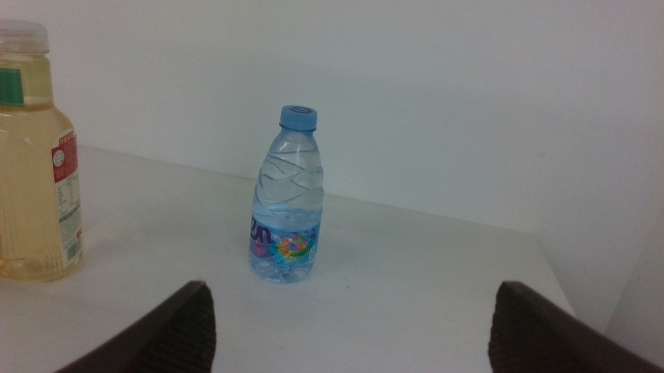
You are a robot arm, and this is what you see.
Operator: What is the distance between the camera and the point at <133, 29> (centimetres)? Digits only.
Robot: 63.0
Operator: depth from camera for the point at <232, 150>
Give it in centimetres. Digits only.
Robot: 68.0
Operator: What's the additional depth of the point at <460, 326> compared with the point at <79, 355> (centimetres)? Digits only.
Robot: 10.7
